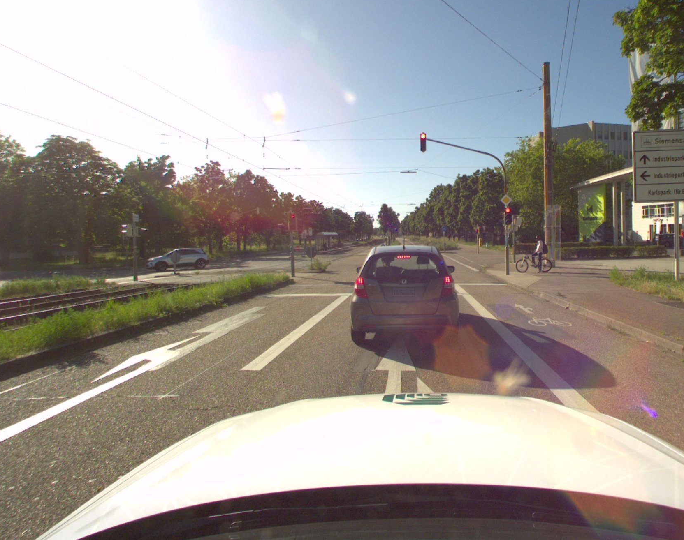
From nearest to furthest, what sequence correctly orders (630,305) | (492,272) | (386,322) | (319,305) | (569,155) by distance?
(386,322)
(630,305)
(319,305)
(492,272)
(569,155)

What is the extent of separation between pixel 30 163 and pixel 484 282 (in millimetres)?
44074

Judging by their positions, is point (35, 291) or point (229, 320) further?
point (35, 291)

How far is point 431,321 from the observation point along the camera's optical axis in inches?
224

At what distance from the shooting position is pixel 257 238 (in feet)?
260

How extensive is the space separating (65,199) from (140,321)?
3956 centimetres

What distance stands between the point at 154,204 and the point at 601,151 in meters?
54.9

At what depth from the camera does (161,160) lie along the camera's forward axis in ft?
158

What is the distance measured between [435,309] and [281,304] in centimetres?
578

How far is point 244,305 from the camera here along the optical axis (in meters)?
11.0

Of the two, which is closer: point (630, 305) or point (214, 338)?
point (214, 338)

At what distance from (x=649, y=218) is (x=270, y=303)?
272 feet

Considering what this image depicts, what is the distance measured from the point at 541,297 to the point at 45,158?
1901 inches

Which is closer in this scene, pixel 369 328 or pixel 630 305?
pixel 369 328

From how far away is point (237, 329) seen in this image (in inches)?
309

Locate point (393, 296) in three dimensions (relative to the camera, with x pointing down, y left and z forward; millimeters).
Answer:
(383, -796, 5829)

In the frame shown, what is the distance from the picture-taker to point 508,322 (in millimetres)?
7308

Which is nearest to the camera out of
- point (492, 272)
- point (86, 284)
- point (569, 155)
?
point (86, 284)

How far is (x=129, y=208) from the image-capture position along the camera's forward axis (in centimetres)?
4531

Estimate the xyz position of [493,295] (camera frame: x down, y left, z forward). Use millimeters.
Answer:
(753, -4485, 11207)

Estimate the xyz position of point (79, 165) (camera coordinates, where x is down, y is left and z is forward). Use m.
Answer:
(-11.05, 26.95, 46.74)

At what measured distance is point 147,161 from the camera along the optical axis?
152 ft

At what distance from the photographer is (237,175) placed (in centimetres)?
7251
